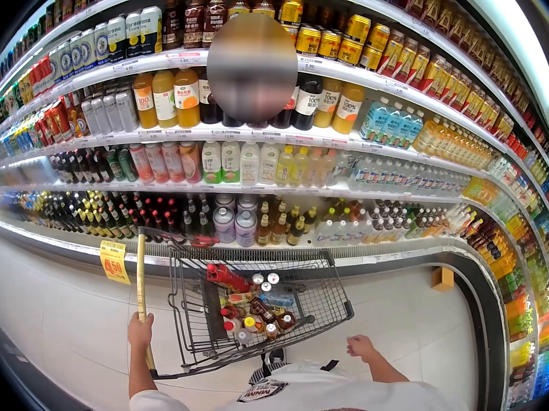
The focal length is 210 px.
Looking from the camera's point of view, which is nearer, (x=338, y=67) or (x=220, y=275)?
(x=338, y=67)

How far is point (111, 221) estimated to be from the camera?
89.4 centimetres

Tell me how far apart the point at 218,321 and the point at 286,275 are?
462 mm

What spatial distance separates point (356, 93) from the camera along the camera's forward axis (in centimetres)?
61.3

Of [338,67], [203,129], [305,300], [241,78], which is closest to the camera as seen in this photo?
[338,67]

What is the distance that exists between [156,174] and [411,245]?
164.3 centimetres

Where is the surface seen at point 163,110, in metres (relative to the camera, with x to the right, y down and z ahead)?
(-0.380, -0.317, 0.587)

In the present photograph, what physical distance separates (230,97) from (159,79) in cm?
25.5

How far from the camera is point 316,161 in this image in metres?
0.846

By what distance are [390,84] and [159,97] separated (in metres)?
0.754

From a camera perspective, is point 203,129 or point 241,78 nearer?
point 241,78

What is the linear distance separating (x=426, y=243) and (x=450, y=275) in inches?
22.07

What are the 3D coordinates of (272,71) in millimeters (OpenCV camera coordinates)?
(-10, -390, 525)

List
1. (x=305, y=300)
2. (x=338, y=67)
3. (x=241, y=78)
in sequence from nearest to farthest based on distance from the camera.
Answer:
(x=338, y=67)
(x=241, y=78)
(x=305, y=300)

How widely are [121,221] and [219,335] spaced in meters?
0.771

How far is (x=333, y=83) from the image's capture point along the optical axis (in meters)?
0.606

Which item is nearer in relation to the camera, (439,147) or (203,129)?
(203,129)

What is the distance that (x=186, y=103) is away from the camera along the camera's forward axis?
1.895ft

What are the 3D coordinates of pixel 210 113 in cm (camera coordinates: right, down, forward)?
(-22.7, -32.2, 66.5)

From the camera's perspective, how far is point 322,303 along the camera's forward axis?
38.95 inches

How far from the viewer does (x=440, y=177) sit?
932mm

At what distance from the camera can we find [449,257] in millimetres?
1342

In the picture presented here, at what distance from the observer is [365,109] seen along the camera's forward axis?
689 mm
